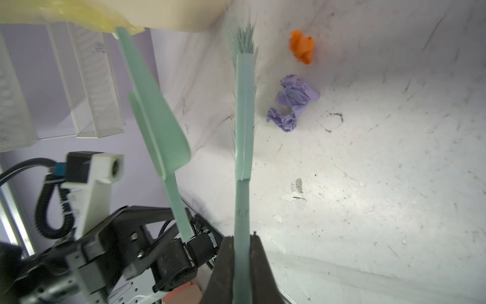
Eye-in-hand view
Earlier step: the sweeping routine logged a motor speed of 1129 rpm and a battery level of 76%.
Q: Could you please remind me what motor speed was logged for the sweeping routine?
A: 1129 rpm
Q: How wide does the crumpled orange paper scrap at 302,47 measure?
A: 2.5 cm.
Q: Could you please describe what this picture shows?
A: A gripper holds a pale green brush with its bristles pointing over a white, faintly veined surface where small crumpled scraps lie, with a dustpan-like green tool and robot parts to the left.
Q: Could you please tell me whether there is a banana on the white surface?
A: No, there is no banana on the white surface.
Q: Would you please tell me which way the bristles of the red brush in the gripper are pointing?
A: The brush is actually pale green rather than red, and its bristles point toward the top of the photo.
